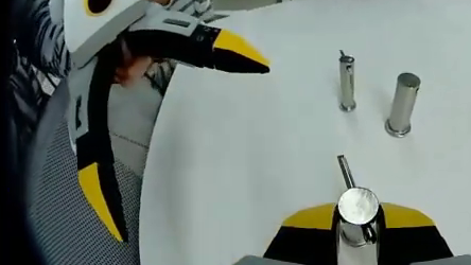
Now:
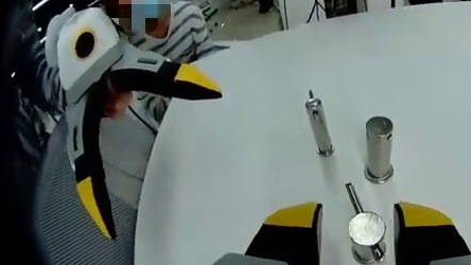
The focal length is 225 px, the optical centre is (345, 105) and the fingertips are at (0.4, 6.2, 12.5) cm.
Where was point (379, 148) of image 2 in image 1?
[405, 102]
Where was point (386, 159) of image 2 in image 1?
[408, 115]
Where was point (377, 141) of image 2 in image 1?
[405, 94]
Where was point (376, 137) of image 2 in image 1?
[405, 90]
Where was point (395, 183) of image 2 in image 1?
[412, 139]
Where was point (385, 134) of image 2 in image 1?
[414, 87]
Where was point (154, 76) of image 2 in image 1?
[185, 41]
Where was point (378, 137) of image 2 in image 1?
[407, 89]
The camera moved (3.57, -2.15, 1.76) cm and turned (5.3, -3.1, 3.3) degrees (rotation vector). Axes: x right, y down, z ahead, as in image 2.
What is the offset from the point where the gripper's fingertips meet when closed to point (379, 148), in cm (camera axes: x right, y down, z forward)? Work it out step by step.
Same point in image 1: (405, 102)
Lens distortion: small
Corrected for the turn = (405, 102) rotated by (-5.3, 3.1, -3.3) degrees = (419, 119)
Disparity in x = 419 − 379 = 40 px
Pixels from centre = 419 − 345 = 74 px
Depth = (focal length × move right − pixels from centre × move ahead) / disparity = (225 × 3.57 − 74 × 1.76) / 40 = (803.25 − 130.24) / 40 = 673.01 / 40 = 16.8 cm
Right of the camera = (x − centre x) × depth / focal length = (379 − 345) × 16.8 / 225 = 2.5 cm
Down from the camera = (y − centre y) × depth / focal length = (148 − 105) × 16.8 / 225 = 3.2 cm
From the fingertips = (right, down, depth) − fingertips = (2.5, 3.2, 16.8) − (0.4, 6.2, 12.5) = (2.1, -3.0, 4.3) cm
Between the fingers? no
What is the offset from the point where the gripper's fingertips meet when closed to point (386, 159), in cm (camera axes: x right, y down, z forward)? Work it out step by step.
Same point in image 1: (408, 115)
Lens distortion: small
Corrected for the turn = (408, 115) rotated by (-5.3, 3.1, -3.3) degrees = (423, 132)
Disparity in x = 423 − 386 = 37 px
Pixels from centre = 423 − 345 = 78 px
Depth = (focal length × move right − pixels from centre × move ahead) / disparity = (225 × 3.57 − 78 × 1.76) / 37 = (803.25 − 137.28) / 37 = 665.97 / 37 = 18.0 cm
Right of the camera ≈ 3.4 cm
Down from the camera ≈ 4.5 cm
From the fingertips = (right, down, depth) − fingertips = (3.4, 4.5, 18.0) − (0.4, 6.2, 12.5) = (3.0, -1.7, 5.5) cm
Between the fingers? no
